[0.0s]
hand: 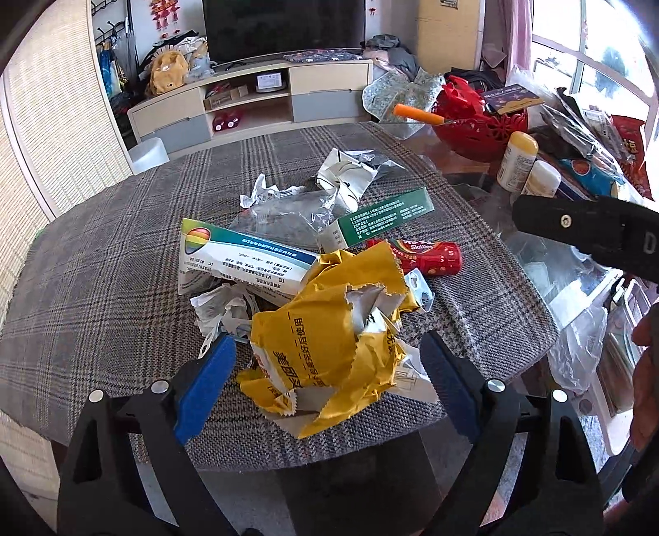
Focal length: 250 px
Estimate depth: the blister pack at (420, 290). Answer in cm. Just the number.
19.1
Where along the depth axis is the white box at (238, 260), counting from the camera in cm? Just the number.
17.2
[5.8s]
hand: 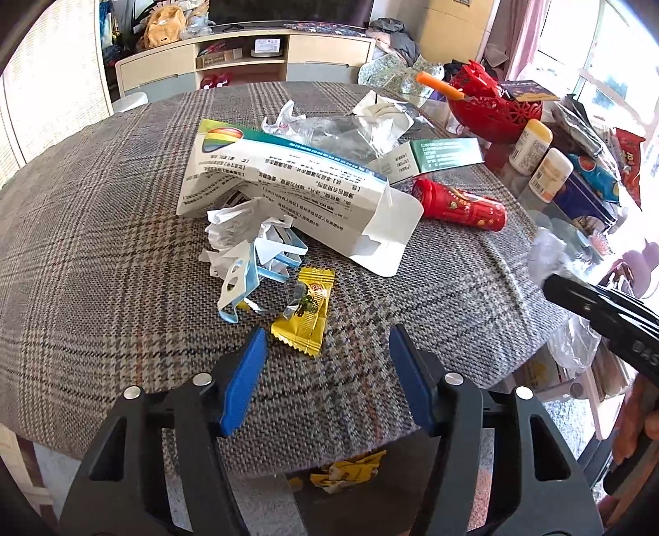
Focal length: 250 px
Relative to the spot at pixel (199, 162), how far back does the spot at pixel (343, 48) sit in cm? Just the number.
89.0
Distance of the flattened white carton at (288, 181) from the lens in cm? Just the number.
11.6
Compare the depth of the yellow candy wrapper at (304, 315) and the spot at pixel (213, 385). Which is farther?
yellow candy wrapper at (304, 315)
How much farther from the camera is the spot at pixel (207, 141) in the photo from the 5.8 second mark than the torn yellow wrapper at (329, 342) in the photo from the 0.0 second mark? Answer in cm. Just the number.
2.1
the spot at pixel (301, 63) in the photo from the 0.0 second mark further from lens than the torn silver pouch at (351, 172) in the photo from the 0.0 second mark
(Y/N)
Y
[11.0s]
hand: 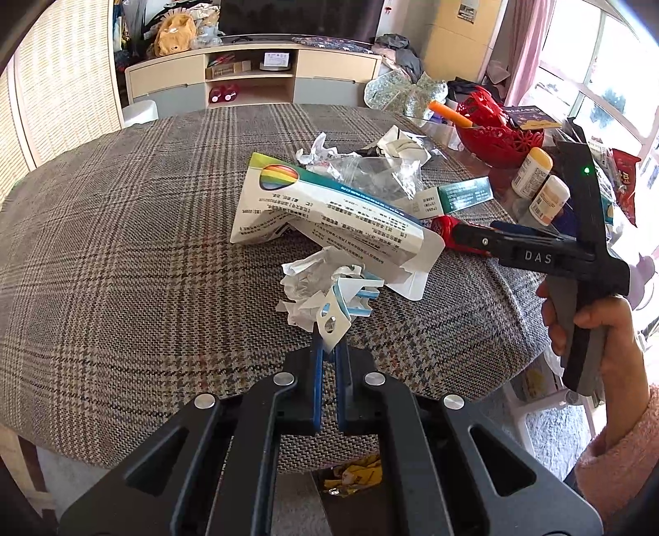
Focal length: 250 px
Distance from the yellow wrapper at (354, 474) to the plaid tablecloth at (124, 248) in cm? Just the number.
46.7
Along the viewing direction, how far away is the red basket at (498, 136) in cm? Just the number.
33.8
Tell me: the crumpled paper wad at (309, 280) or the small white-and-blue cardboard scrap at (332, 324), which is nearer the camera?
small white-and-blue cardboard scrap
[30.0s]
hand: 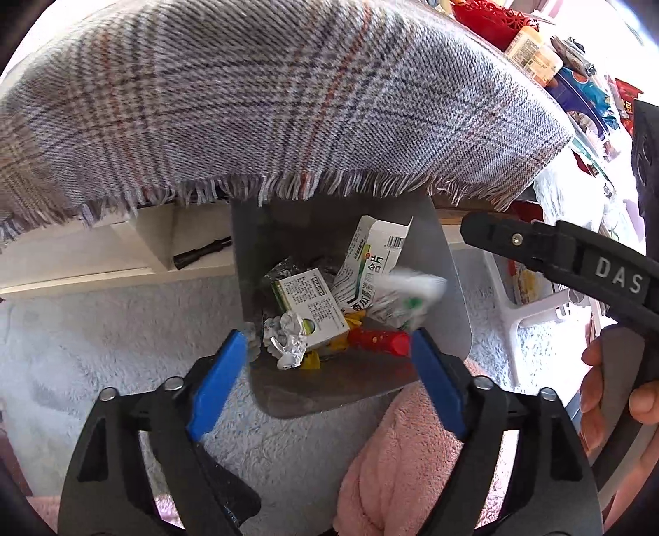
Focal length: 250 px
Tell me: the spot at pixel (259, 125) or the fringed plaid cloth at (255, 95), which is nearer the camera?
fringed plaid cloth at (255, 95)
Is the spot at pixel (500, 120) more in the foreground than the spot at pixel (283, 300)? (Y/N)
Y
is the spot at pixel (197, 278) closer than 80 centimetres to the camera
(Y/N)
Y
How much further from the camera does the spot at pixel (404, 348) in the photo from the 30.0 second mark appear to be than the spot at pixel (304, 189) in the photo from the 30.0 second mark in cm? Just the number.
6.4
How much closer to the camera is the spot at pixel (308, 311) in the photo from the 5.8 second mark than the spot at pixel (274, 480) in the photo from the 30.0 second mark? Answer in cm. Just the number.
15.5
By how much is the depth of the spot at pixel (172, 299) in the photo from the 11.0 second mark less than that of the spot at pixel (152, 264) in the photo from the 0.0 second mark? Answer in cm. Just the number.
9.5
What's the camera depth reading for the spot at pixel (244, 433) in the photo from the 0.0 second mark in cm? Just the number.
14.7
